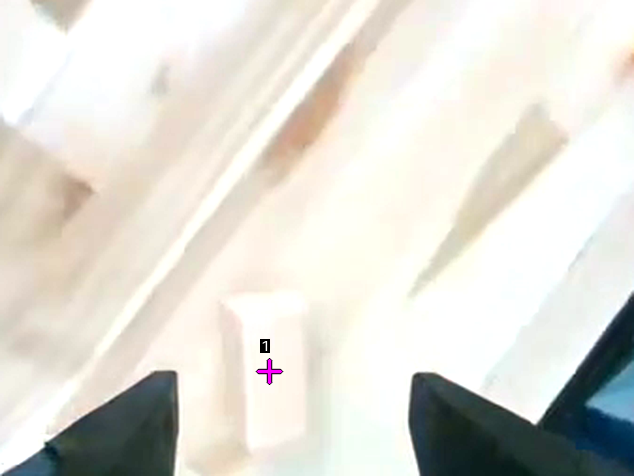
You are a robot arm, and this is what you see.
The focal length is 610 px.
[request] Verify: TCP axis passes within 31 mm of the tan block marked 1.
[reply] no
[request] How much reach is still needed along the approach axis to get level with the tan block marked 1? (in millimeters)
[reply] 158 mm
